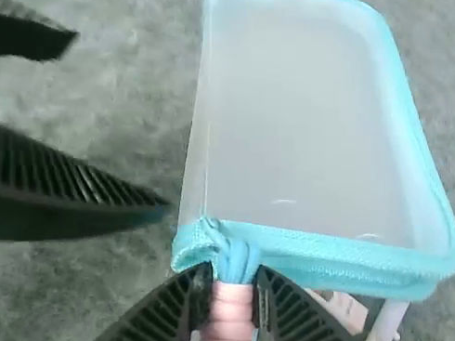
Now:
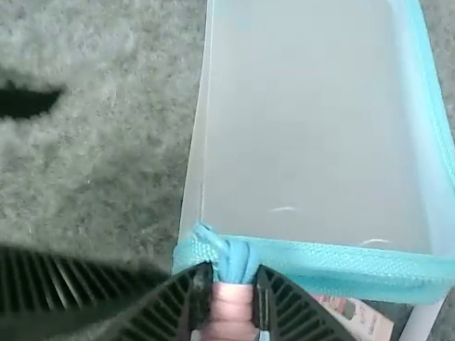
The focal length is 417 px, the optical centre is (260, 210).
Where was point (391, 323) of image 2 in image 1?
[365, 310]
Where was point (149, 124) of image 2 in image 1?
[145, 112]
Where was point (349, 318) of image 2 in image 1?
[328, 300]
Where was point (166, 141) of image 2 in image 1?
[162, 128]
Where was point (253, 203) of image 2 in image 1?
[242, 189]
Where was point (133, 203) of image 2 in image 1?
hidden
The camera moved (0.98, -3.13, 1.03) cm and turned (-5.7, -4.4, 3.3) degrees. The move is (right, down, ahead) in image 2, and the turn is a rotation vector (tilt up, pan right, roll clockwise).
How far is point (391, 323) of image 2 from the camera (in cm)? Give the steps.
In image 1: (365, 310)
Lens distortion: small
Corrected for the turn = (365, 310) rotated by (5.7, 4.4, -3.3) degrees = (402, 262)
Parallax in y = 262 - 323 = -61 px
Pixels from centre = 262 - 210 = 52 px
Depth = (focal length × move down - pixels from centre × move ahead) / parallax = (417 × (-3.13) - 52 × 1.03) / (-61) = (-1305.21 - 53.56) / (-61) = -1358.77 / (-61) = 22.3 cm
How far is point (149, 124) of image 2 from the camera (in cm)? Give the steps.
In image 1: (145, 112)
Lens distortion: small
Corrected for the turn = (145, 112) rotated by (5.7, 4.4, -3.3) degrees = (169, 75)
Parallax in y = 75 - 124 = -49 px
Pixels from centre = 75 - 210 = -135 px
Depth = (focal length × move down - pixels from centre × move ahead) / parallax = (417 × (-3.13) - (-135) × 1.03) / (-49) = (-1305.21 - (-139.05)) / (-49) = -1166.16 / (-49) = 23.8 cm
